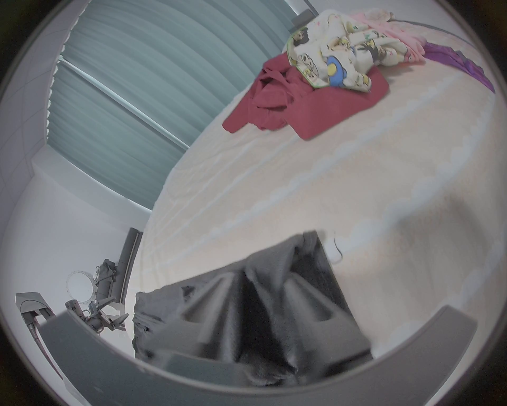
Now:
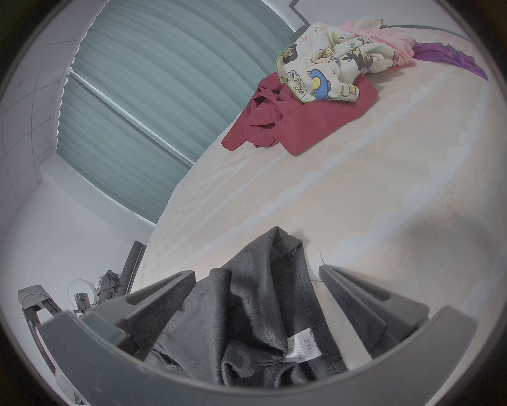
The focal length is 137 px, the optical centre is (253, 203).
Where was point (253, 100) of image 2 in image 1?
[259, 81]
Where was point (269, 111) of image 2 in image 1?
[279, 94]
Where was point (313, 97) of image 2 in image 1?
[325, 83]
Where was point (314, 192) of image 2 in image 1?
[329, 177]
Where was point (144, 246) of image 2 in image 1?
[140, 232]
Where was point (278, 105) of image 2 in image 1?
[289, 87]
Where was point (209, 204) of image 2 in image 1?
[212, 188]
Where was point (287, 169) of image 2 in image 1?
[298, 154]
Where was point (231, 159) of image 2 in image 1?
[233, 142]
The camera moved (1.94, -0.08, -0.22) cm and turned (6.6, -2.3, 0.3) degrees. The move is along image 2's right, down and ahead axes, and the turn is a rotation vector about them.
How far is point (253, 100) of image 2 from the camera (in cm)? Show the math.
Same point in image 1: (259, 81)
Lens distortion: too large to triangulate
Depth by eye ~ 24.4 cm
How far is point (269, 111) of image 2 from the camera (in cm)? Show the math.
Same point in image 1: (279, 94)
Lens distortion: too large to triangulate
Depth by eye ~ 18.5 cm
